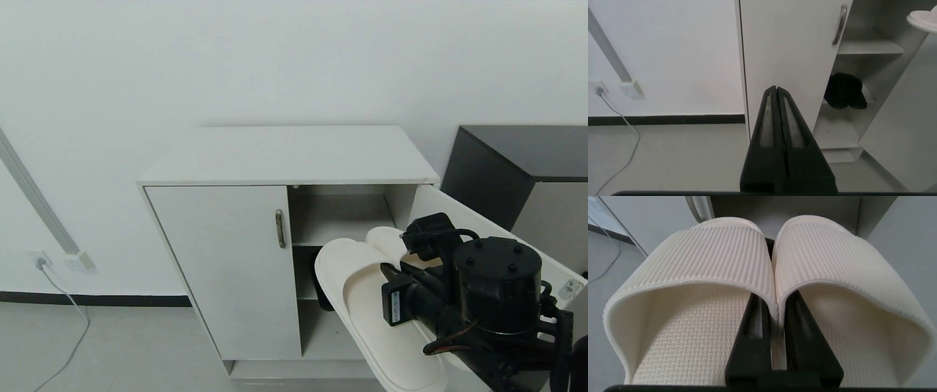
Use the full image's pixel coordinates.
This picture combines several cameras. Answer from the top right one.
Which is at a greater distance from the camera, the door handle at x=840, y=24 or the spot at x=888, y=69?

spot at x=888, y=69

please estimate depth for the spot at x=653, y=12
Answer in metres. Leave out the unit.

0.567

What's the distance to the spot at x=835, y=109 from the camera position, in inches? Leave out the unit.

32.2

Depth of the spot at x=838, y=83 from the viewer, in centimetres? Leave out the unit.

63.7

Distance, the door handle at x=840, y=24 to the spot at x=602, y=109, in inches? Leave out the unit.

41.4

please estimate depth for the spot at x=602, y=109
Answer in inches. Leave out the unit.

33.4

